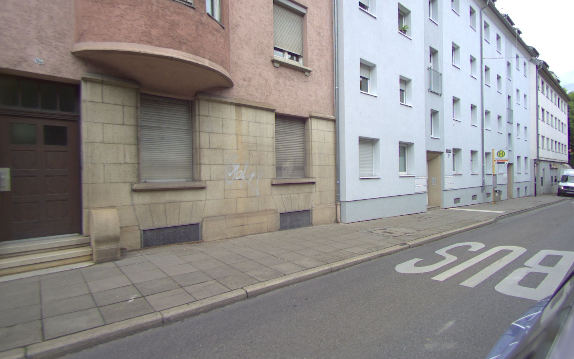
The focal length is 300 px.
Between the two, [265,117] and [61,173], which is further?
[265,117]

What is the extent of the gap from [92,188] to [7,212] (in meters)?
1.32

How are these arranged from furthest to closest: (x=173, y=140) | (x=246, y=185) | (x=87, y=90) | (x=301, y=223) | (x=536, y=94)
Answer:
1. (x=536, y=94)
2. (x=301, y=223)
3. (x=246, y=185)
4. (x=173, y=140)
5. (x=87, y=90)

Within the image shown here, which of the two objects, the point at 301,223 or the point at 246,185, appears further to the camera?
the point at 301,223

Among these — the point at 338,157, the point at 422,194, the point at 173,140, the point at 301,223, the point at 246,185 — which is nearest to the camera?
the point at 173,140

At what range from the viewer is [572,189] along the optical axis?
29.0 metres

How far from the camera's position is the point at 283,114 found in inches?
355

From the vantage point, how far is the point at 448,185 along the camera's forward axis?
50.2ft

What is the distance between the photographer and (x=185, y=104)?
7.01 meters

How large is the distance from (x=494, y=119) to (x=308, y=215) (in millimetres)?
18369

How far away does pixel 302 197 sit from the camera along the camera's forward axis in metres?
9.14

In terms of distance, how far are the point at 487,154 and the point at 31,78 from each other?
22.8m

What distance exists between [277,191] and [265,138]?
1.49 meters

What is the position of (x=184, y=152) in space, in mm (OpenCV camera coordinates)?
(-2333, -543, 7018)

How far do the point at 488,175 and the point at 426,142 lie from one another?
9.15 m

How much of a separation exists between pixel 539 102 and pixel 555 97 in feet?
35.5

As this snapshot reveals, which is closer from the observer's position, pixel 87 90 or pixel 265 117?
pixel 87 90

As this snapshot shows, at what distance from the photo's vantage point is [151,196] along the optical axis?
246 inches

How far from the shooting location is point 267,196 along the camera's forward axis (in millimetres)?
8224

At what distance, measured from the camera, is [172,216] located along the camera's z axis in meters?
6.53

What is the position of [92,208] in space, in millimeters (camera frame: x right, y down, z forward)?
(-3556, 581, 5541)

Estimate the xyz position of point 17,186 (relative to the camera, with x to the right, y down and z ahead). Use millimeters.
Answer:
(-4628, 176, 5178)

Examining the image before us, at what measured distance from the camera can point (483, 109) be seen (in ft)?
62.3
